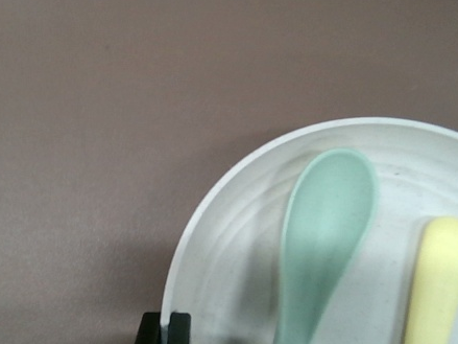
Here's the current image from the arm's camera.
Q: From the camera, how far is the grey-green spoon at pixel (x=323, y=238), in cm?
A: Depth: 18.4 centimeters.
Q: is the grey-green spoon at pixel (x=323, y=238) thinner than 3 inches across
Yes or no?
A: Yes.
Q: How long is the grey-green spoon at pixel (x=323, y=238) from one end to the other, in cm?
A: Somewhere around 9.0 centimeters.
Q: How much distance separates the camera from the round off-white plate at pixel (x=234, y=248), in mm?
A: Somewhere near 181 millimeters.
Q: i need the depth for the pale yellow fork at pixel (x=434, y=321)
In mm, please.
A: Maybe 177 millimeters.
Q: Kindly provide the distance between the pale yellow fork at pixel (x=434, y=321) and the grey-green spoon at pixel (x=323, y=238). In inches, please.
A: Around 2.3 inches, point to point.
